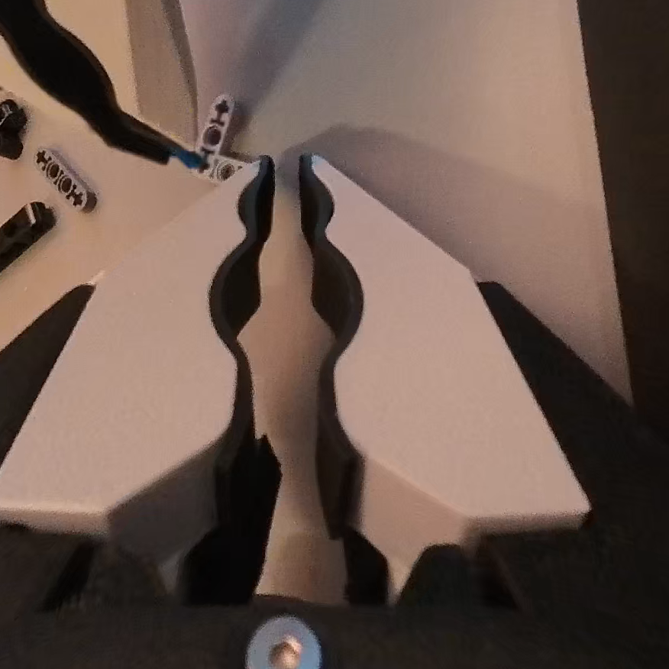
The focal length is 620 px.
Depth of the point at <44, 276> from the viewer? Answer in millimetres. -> 187 mm
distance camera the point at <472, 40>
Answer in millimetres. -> 132 mm
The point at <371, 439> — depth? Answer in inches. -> 3 in
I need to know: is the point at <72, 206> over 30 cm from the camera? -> no
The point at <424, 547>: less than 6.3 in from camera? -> yes
